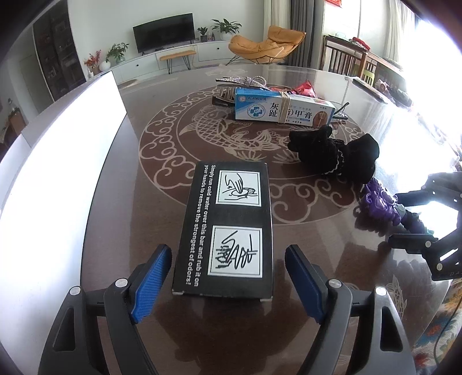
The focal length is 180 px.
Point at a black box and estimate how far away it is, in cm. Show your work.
Pixel: (228, 228)
Opposite edges: (183, 226), (271, 231)
Size in the image = √((271 - 183)² + (231 - 226)²) = 88 px
Physical size ≈ 5.7 cm
Depth = focal length × physical size / size in the image = 180 × 5.7 / 88 = 11.7 cm
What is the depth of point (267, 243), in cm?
10.5
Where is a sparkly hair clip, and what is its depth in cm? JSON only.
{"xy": [240, 82], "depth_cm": 20.7}
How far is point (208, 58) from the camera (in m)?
2.006
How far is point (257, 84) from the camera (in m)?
0.207
